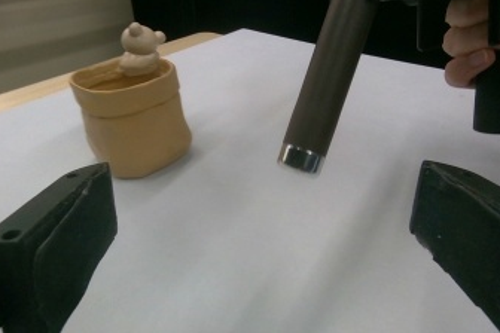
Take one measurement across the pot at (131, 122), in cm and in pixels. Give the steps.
Real span: about 7.3 cm
Edges: (81, 117), (178, 87)
Span in pixels = sqrt((178 - 81)^2 + (117 - 87)^2) = 102 px
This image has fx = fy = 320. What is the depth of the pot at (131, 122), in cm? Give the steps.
Distance from the camera = focal length * real span / span in pixels = 320 * 7.3 / 102 = 22.9 cm
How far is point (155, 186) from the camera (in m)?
0.253
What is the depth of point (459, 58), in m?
0.184
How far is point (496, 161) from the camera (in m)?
0.286
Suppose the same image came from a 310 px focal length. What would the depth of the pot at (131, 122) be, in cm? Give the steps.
Distance from the camera = focal length * real span / span in pixels = 310 * 7.3 / 102 = 22.2 cm
